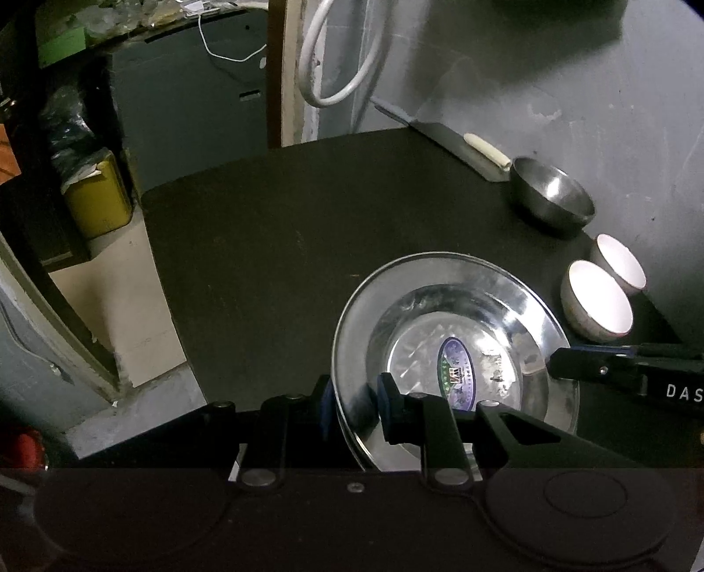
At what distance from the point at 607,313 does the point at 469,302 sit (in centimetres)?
16.6

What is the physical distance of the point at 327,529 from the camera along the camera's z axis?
0.145 feet

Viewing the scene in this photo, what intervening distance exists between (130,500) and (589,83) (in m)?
0.52

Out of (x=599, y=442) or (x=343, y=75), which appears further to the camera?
(x=343, y=75)

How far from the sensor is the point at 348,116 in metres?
0.68

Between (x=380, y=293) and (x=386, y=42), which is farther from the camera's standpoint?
(x=386, y=42)

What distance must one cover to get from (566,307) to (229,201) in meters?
0.34

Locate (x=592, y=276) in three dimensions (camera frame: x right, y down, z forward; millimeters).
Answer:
(239, -25, 268)

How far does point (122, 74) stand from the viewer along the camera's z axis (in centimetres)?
53.0

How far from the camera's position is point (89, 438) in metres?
0.73

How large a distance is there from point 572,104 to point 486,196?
0.19 m

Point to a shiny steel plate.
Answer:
(458, 321)

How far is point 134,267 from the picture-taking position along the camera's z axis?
3.757 feet

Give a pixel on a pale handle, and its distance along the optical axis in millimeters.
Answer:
(487, 150), 436 millimeters

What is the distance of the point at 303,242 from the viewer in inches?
11.01

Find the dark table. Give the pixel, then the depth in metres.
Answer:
(273,229), 0.285 metres

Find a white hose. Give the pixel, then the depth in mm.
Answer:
[306,74], 427 mm

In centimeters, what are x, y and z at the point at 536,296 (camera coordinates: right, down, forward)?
(12.1, -0.3, 19.6)

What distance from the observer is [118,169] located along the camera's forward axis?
3.509 feet

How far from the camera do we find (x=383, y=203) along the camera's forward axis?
1.080ft

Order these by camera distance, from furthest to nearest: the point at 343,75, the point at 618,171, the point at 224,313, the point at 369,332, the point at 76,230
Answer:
1. the point at 76,230
2. the point at 343,75
3. the point at 618,171
4. the point at 224,313
5. the point at 369,332
